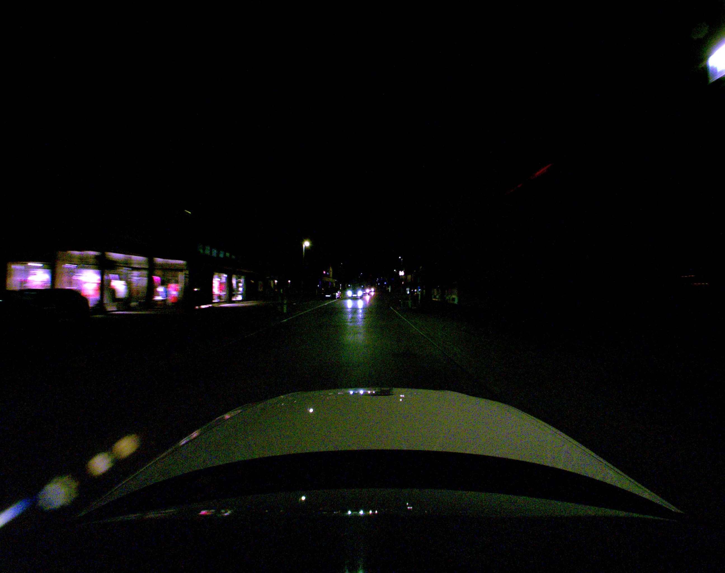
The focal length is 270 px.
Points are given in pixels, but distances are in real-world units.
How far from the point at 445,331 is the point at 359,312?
837 centimetres

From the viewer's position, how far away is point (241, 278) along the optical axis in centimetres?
2430

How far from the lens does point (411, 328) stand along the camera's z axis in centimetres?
1032

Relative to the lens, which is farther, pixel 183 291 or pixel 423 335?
pixel 183 291

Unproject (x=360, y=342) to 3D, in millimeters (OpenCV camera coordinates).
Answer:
(-209, 1602, 7696)

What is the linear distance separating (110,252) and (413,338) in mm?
16631

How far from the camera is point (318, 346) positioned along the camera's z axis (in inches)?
282

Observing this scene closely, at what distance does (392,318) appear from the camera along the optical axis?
1332cm

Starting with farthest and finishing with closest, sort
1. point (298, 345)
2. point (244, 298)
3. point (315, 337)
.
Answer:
point (244, 298)
point (315, 337)
point (298, 345)

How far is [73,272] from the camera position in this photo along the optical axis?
1475cm

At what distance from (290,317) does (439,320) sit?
23.8 ft

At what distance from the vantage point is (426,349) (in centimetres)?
678

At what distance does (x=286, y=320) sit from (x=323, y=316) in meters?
2.22

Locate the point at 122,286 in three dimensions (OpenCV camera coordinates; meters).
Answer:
(-16.03, 0.12, 17.72)

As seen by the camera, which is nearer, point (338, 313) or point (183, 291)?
point (338, 313)

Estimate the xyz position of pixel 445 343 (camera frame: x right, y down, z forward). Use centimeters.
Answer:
(205, 153, 718)

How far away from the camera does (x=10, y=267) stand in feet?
47.4

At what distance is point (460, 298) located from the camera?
68.3 ft

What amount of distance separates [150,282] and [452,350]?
1888cm

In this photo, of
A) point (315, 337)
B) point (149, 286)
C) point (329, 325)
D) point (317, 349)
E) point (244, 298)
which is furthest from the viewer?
point (244, 298)

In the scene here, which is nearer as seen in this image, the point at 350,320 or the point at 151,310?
the point at 350,320

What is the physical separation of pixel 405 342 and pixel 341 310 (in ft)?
37.0

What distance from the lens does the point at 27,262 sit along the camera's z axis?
47.2 ft
